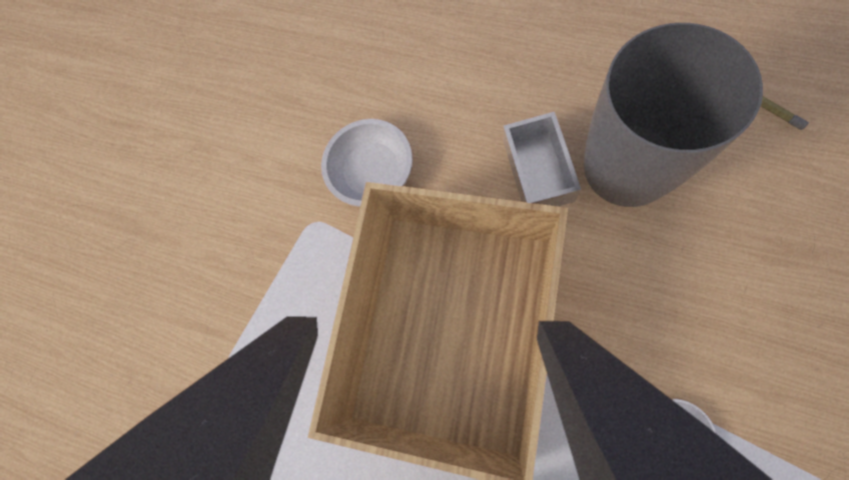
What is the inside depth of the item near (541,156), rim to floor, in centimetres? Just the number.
3.1
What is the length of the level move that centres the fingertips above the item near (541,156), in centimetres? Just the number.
18.1
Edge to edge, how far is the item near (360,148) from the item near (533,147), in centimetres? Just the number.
9.0
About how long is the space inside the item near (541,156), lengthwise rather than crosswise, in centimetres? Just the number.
7.1
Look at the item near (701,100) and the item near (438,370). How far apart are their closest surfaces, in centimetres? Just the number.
5.2
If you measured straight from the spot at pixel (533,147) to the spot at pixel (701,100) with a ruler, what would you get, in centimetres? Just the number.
14.4
